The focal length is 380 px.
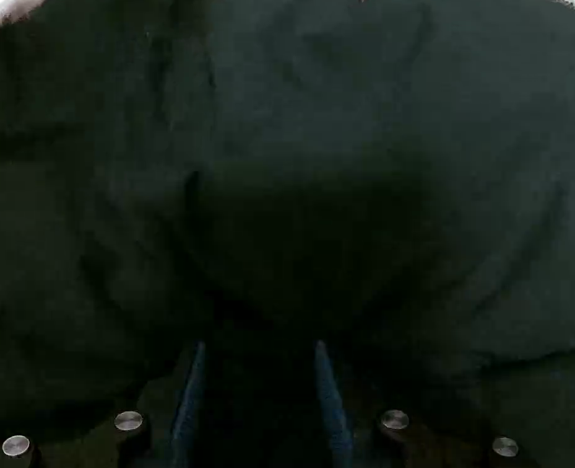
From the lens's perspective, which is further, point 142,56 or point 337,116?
point 142,56

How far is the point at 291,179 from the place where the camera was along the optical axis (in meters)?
0.143

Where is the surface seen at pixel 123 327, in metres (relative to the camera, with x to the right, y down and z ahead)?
(-0.062, 0.035, 0.132)

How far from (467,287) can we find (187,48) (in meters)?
0.181

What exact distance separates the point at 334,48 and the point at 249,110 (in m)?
0.049

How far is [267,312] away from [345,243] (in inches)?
1.50

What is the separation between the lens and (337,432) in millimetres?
80

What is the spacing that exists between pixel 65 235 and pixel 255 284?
0.270 feet

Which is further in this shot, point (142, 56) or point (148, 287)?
point (142, 56)

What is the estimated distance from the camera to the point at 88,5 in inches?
7.10

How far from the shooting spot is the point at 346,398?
8.6 cm

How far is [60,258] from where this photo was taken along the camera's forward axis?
135mm

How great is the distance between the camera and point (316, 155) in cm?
14.5

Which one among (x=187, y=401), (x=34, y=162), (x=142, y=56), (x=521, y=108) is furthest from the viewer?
(x=142, y=56)

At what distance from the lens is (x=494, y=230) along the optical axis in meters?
0.123

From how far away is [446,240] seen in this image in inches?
5.00

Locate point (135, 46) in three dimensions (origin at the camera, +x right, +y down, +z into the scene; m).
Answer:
(-0.084, -0.107, 0.185)

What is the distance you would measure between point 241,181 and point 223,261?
0.032 metres

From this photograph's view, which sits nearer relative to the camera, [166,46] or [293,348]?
[293,348]

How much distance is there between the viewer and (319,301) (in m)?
0.136

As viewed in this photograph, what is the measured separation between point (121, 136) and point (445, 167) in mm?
143

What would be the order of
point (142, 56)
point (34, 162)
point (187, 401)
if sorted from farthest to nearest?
point (142, 56) > point (34, 162) > point (187, 401)

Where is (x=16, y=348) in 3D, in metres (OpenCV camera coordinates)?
(-0.108, 0.045, 0.119)
